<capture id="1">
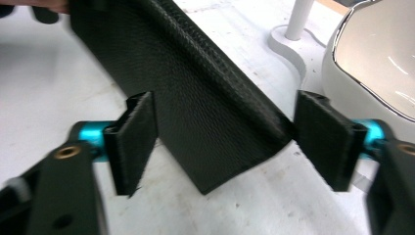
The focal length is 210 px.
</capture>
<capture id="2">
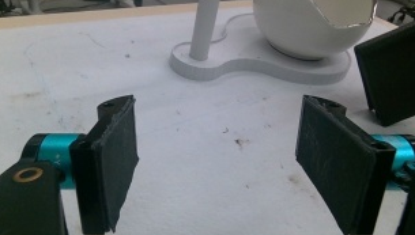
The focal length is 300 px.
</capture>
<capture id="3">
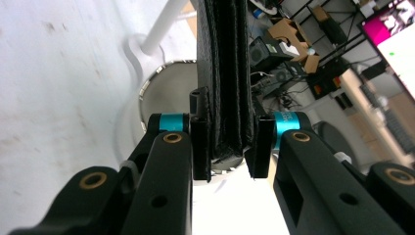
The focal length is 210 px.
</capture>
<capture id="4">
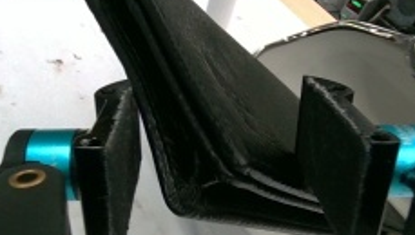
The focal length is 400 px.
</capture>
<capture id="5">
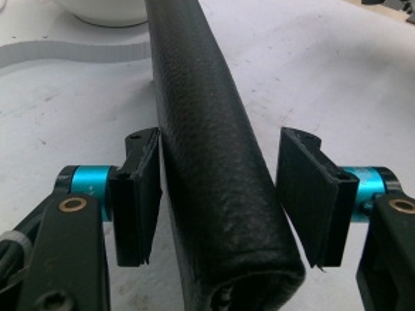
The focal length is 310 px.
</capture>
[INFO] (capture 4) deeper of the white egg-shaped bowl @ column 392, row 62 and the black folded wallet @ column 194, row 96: white egg-shaped bowl
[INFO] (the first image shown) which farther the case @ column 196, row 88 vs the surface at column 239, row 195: surface at column 239, row 195
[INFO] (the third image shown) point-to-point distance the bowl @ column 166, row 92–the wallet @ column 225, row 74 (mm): 165
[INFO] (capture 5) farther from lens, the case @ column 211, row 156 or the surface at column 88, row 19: surface at column 88, row 19
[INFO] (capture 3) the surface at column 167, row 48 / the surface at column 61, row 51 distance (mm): 163
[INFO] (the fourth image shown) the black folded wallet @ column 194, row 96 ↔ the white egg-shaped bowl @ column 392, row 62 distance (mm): 159
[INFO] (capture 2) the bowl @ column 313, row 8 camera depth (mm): 294
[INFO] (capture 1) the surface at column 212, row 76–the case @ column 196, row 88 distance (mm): 13
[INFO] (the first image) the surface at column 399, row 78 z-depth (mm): 191
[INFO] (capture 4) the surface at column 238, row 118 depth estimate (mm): 110
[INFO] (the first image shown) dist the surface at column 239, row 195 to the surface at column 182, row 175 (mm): 46
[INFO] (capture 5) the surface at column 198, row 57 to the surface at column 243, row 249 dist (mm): 88
